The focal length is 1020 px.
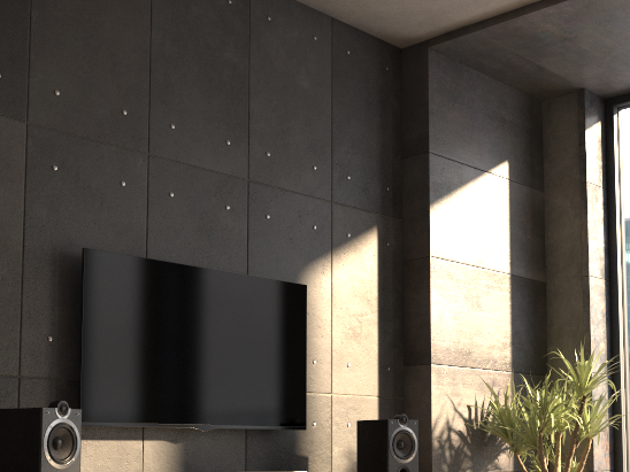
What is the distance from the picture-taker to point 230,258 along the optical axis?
4.85 metres

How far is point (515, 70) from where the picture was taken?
244 inches

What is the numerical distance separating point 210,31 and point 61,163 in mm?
1116

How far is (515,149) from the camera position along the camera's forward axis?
6410mm

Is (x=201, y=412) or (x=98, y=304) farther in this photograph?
(x=201, y=412)

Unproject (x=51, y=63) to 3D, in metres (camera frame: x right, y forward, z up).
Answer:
(-1.07, 4.33, 0.69)

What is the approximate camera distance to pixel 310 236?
5.27m

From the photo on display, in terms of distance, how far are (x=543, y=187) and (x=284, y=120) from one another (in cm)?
213

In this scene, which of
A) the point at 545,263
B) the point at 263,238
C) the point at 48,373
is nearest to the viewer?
the point at 48,373

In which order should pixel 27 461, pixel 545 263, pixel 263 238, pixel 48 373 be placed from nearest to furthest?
pixel 27 461 → pixel 48 373 → pixel 263 238 → pixel 545 263

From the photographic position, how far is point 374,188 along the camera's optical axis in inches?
224

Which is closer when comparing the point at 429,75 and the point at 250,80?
the point at 250,80

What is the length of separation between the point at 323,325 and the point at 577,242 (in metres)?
2.00

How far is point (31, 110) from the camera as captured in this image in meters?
4.23

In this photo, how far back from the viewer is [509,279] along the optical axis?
617 centimetres

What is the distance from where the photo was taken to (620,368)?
6.23 m

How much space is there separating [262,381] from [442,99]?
2.11 metres

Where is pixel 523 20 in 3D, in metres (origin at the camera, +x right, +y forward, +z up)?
(1.11, 5.51, 1.14)

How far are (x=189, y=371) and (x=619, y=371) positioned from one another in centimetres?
304

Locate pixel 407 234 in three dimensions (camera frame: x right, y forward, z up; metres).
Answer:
(0.53, 5.78, 0.00)

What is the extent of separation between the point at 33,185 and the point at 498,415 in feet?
9.79

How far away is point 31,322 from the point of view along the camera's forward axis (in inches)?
160

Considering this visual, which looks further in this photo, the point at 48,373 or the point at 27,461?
the point at 48,373
